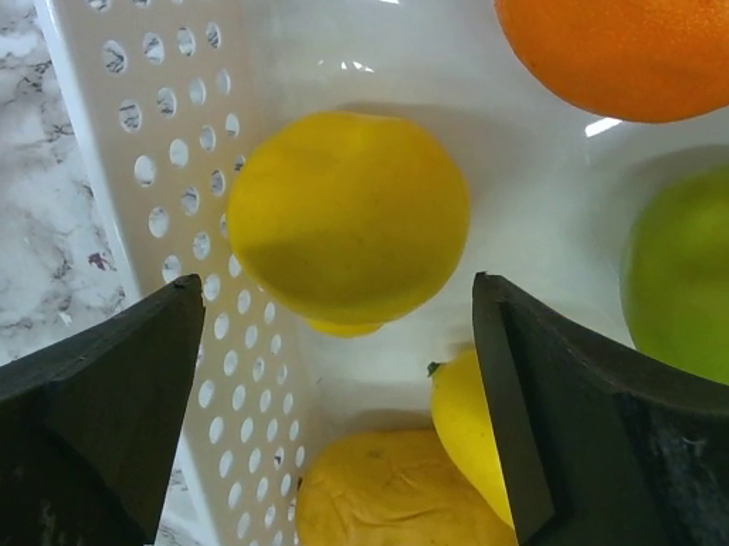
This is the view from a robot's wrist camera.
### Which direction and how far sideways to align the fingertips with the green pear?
94 millimetres right, roughly.

